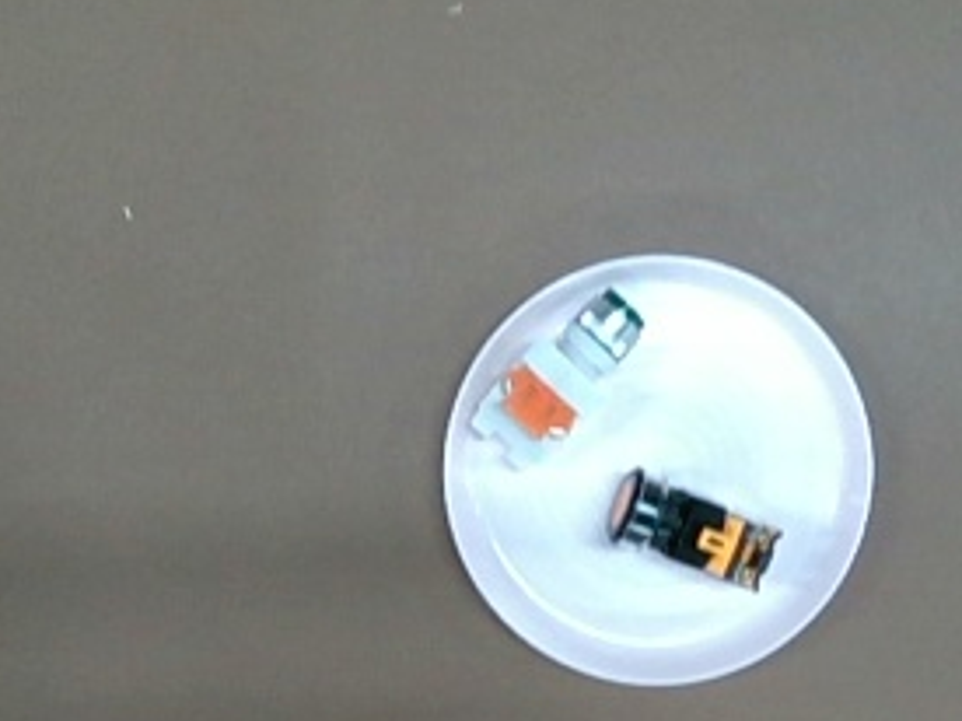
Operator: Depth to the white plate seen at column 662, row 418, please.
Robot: 59.6 centimeters
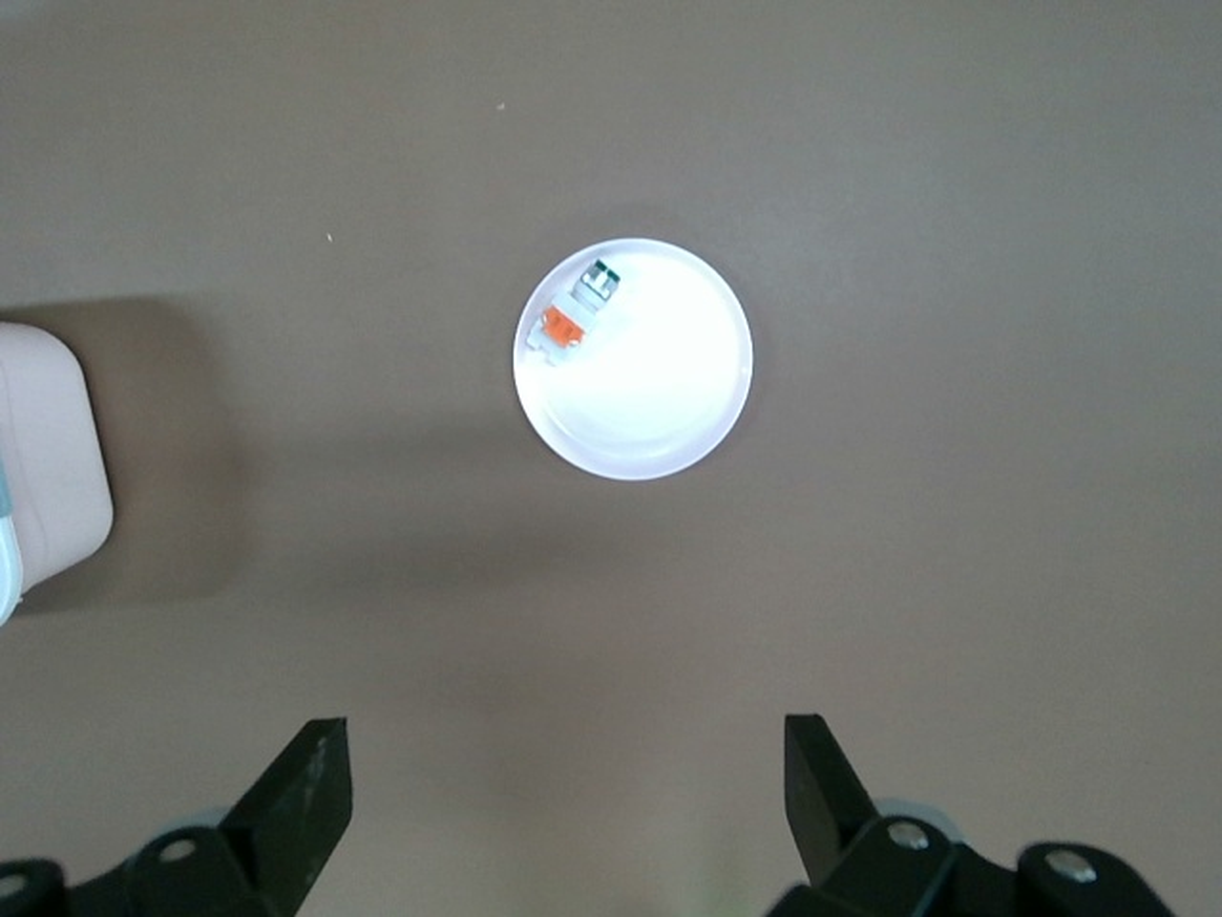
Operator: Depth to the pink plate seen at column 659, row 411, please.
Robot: 59.1 centimeters
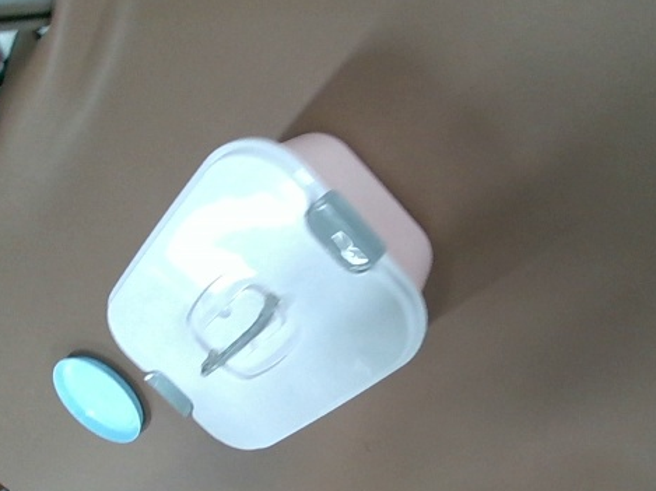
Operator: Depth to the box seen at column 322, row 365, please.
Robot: 50.7 centimeters
